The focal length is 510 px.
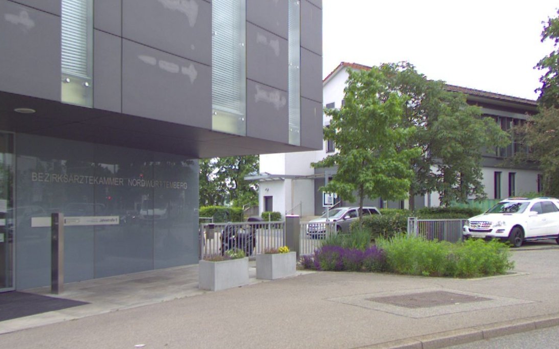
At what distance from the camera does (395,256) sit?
38.0 ft

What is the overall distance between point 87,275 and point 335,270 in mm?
5381

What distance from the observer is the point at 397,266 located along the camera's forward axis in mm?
11660

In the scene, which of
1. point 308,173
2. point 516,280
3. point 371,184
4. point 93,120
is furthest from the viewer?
point 308,173

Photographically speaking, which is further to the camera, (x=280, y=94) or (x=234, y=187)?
(x=234, y=187)

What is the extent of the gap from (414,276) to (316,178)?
25304mm

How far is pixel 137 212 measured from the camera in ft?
36.9

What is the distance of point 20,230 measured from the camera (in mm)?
8507

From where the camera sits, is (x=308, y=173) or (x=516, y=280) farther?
(x=308, y=173)

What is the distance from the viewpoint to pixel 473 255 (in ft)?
36.3

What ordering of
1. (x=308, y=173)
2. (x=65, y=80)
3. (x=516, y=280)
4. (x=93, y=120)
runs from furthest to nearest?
1. (x=308, y=173)
2. (x=516, y=280)
3. (x=93, y=120)
4. (x=65, y=80)

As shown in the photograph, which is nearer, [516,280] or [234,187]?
[516,280]

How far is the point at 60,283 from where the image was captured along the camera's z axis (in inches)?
323

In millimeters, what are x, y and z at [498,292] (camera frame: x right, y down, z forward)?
(3365, 1789, 8344)

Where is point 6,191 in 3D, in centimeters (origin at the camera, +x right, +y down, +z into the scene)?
(-484, 27, 844)

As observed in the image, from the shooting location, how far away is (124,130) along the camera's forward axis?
8.93m

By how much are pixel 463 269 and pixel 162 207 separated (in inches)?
271

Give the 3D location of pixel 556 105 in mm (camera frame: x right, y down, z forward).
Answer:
(13742, -3278, 27896)

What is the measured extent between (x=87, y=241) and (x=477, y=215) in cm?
1537

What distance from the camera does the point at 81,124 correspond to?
8.11m

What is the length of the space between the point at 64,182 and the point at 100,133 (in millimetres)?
1247

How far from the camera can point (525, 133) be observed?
2811 cm

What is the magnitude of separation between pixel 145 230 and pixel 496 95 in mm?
25694
